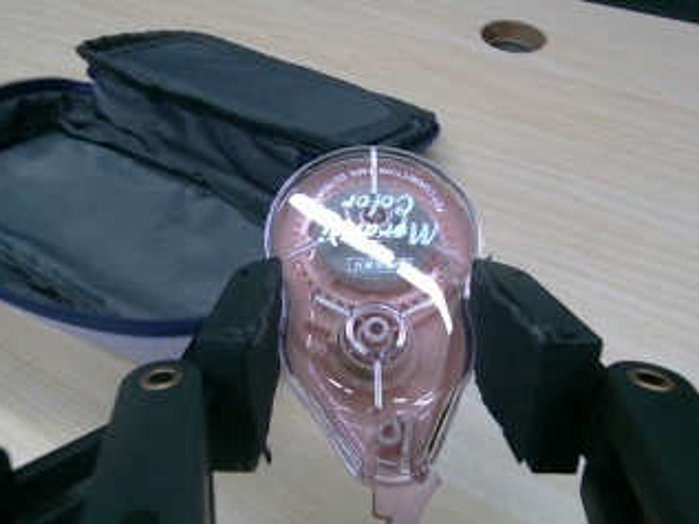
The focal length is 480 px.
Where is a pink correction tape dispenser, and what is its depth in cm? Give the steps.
Pixel: (371, 225)
Edge pixels: (371, 148), (371, 485)
Apparent size = 485 − 148 = 337 px
Actual size ≈ 6.7 cm
Depth = focal length × actual size / apparent size = 480 × 6.7 / 337 = 9.5 cm
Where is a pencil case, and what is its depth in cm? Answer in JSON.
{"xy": [80, 192], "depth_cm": 25.8}
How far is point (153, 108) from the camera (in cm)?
26.8
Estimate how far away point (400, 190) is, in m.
0.100
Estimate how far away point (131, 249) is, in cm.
23.8
